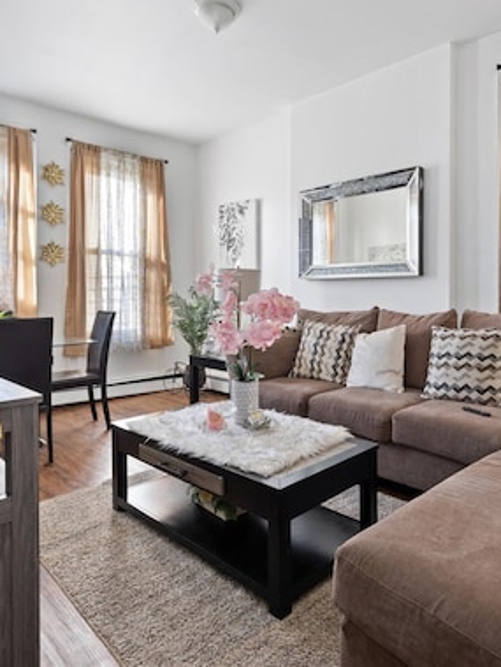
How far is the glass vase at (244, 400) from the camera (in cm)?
209.8
